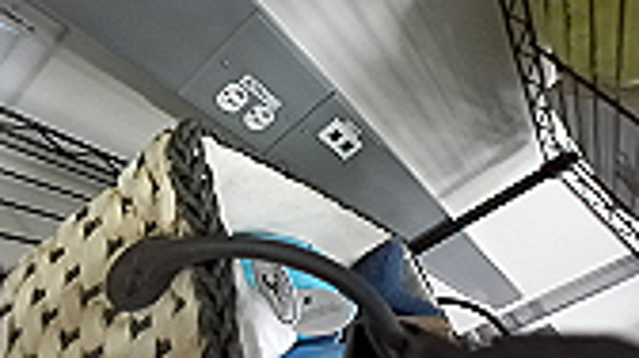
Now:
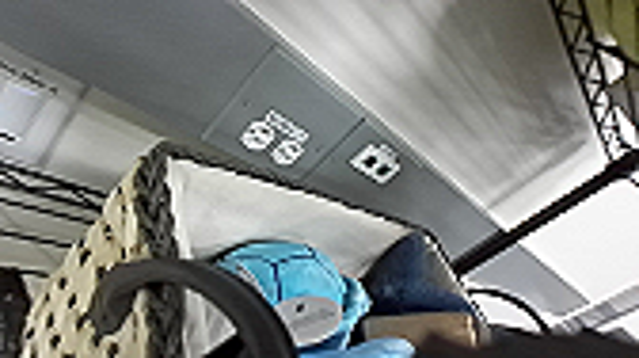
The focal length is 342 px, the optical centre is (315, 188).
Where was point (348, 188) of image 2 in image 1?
[313, 160]
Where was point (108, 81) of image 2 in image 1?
[91, 24]
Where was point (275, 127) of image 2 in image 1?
[251, 92]
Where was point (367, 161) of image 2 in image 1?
[332, 135]
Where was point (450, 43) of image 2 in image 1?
[415, 34]
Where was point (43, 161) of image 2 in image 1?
[12, 102]
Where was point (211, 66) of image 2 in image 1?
[194, 23]
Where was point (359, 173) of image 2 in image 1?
[325, 146]
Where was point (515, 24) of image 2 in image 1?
[472, 24]
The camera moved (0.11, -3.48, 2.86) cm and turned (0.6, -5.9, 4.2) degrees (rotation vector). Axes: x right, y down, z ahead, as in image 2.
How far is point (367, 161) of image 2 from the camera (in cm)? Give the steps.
In image 1: (332, 135)
Lens distortion: small
Without the rotation = (332, 135) rotated by (-0.6, 5.9, -4.2) degrees = (364, 136)
Parallax in y = 136 − 161 = -25 px
Pixels from centre = 136 − 188 = -52 px
Depth = (focal length × move down − pixels from centre × move ahead) ÷ parallax = (342 × (-3.48) − (-52) × 2.86) ÷ (-25) = (-1190.16 − (-148.72)) ÷ (-25) = -1041.44 ÷ (-25) = 41.7 cm
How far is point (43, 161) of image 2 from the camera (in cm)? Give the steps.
In image 1: (12, 102)
Lens distortion: small
Without the rotation = (12, 102) rotated by (-0.6, 5.9, -4.2) degrees = (66, 132)
Parallax in y = 132 − 161 = -29 px
Pixels from centre = 132 − 188 = -56 px
Depth = (focal length × move down − pixels from centre × move ahead) ÷ parallax = (342 × (-3.48) − (-56) × 2.86) ÷ (-29) = (-1190.16 − (-160.16)) ÷ (-29) = -1030 ÷ (-29) = 35.5 cm
